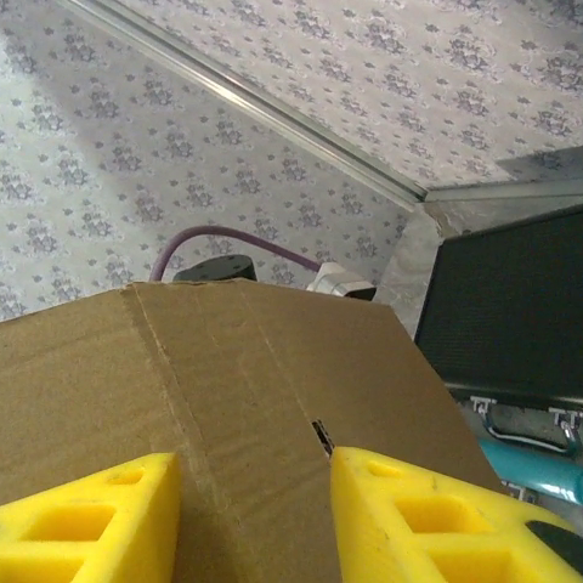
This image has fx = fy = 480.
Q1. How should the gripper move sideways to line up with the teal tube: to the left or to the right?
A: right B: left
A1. A

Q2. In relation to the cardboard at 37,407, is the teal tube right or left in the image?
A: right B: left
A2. A

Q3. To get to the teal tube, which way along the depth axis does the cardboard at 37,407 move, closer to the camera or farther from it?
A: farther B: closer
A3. A

